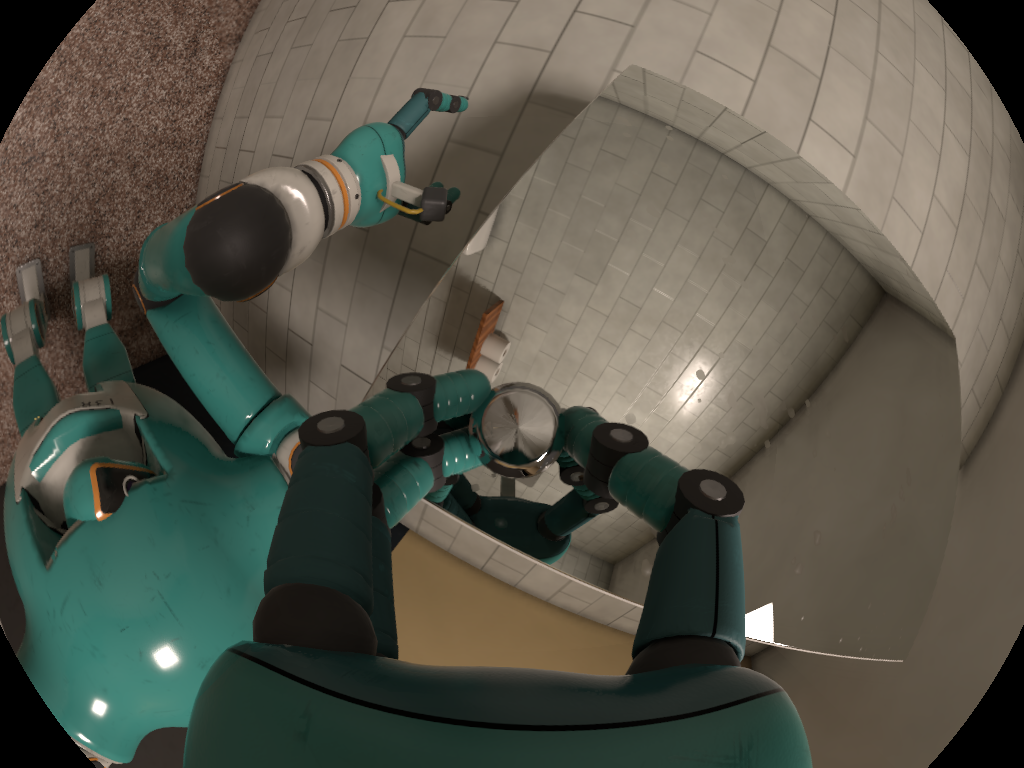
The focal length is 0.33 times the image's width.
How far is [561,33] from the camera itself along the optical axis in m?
0.324

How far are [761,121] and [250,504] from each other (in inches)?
31.02

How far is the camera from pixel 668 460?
89 millimetres

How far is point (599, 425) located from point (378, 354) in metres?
0.617

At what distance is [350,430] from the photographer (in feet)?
0.241

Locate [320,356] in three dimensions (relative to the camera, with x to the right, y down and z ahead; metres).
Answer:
(-0.443, -0.064, 0.703)

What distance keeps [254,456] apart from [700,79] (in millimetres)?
760

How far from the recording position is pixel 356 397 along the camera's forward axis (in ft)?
2.327

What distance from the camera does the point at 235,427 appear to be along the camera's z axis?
288mm

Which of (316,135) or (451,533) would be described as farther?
(451,533)

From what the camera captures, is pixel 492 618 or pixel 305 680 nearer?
pixel 305 680

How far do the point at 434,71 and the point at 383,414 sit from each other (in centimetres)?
63.5

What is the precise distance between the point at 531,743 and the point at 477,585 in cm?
89.9

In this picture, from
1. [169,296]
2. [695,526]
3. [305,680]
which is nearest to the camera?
[305,680]

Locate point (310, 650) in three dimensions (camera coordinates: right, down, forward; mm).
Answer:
(-23, 31, 26)

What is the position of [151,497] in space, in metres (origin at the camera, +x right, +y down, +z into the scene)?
(-0.293, 0.092, 0.153)

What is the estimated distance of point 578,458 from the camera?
11.0 centimetres

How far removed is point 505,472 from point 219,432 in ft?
3.616

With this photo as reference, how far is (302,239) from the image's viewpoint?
17.2cm

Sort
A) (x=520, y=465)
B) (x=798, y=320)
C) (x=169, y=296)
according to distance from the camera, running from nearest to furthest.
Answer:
(x=520, y=465), (x=798, y=320), (x=169, y=296)

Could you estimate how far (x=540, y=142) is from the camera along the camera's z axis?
0.414 meters

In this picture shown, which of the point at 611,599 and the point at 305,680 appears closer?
the point at 305,680

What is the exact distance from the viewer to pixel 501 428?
0.111m
